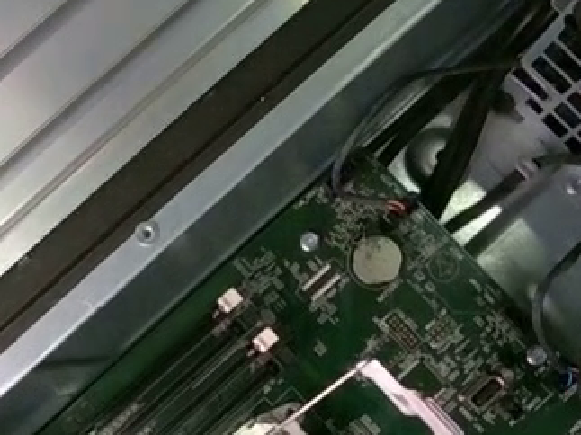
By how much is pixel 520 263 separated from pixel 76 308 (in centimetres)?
21.8

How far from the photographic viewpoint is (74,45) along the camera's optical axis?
33.6 centimetres

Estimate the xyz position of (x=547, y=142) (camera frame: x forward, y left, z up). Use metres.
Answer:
(0.316, -0.110, 0.032)

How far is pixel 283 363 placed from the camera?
28.4 centimetres

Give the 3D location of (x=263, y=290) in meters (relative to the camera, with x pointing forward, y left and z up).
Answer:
(0.291, 0.011, -0.030)

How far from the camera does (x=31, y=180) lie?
12.84 inches

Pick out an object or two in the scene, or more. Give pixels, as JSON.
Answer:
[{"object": "cpu cover", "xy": [405, 412]}]

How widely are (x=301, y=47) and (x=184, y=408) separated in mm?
177

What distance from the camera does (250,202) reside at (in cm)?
24.8

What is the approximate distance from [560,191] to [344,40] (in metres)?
0.195

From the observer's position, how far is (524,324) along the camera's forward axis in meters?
0.288

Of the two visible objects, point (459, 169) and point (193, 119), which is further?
point (459, 169)

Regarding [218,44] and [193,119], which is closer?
[193,119]

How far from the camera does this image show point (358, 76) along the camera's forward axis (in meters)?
0.153

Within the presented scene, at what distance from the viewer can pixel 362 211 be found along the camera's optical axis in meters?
0.296

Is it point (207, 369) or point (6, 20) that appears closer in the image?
point (207, 369)

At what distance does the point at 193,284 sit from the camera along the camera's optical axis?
0.286 m

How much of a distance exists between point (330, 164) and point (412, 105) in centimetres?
5.4
